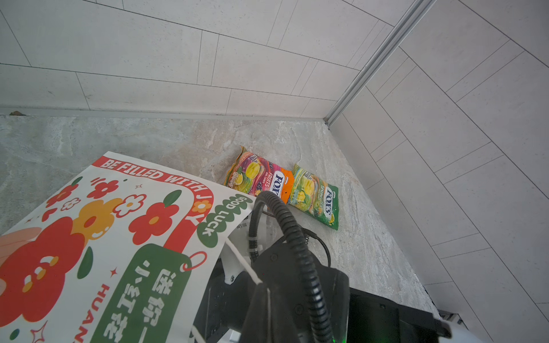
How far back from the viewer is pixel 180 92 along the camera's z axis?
1.610ft

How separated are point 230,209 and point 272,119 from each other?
55.0cm

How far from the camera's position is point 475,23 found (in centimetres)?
45.0

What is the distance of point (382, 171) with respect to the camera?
0.664m

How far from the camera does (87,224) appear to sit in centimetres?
14.9

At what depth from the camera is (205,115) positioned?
546 mm

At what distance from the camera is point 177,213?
5.86 inches

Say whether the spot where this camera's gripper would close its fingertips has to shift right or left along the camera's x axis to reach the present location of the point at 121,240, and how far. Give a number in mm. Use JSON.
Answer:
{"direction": "left", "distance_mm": 104}

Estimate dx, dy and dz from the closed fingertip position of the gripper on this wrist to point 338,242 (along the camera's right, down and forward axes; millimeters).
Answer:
(194, 102, 416)

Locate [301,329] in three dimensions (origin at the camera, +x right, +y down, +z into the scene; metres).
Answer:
(0.021, 0.082, 0.113)

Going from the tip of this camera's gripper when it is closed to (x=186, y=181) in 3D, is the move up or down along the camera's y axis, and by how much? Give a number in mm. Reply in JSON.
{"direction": "up", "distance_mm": 51}

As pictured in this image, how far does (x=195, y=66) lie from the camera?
452 millimetres

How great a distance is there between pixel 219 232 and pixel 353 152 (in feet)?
2.373

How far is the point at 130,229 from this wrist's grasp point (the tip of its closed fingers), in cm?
11.4

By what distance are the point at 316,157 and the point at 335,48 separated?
30.4 cm

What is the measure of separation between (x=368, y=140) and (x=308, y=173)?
30.4 cm

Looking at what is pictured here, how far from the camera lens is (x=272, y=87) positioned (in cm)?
59.0

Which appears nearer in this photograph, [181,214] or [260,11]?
[181,214]

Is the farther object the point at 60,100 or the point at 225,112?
the point at 225,112

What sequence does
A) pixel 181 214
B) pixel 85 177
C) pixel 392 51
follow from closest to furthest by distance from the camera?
pixel 181 214 → pixel 85 177 → pixel 392 51

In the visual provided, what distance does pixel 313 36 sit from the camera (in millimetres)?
501

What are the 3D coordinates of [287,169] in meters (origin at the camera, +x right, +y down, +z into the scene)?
(0.063, -0.032, 0.571)

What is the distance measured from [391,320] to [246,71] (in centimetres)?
54.6

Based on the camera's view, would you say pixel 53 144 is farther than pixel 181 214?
Yes

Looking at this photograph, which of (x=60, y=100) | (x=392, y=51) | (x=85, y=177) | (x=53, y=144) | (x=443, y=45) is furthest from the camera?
(x=392, y=51)

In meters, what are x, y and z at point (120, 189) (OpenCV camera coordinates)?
(-0.146, 0.007, 0.192)

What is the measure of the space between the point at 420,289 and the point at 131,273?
0.717m
